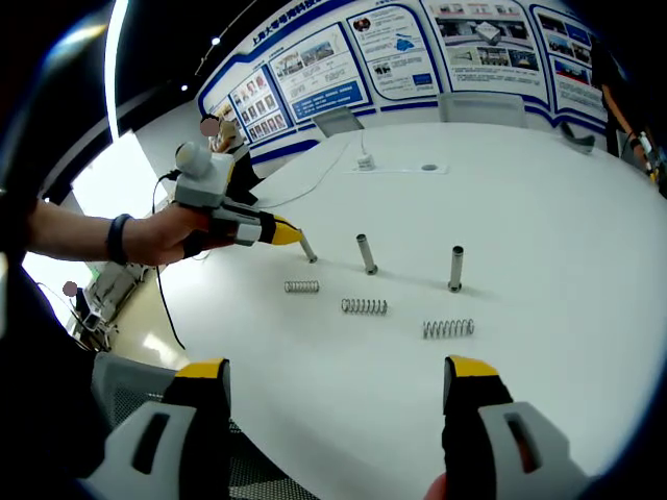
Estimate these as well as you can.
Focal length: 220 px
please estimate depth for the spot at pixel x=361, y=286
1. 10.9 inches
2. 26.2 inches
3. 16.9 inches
1.

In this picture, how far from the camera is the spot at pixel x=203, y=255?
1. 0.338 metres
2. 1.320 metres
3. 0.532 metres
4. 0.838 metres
3.

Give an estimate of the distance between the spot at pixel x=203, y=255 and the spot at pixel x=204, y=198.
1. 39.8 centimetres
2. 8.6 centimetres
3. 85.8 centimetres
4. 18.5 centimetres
1.

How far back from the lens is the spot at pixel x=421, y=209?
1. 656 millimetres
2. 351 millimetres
2.

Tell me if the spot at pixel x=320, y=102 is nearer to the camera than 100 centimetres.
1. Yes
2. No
2.

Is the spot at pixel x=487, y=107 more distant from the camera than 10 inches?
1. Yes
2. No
1.

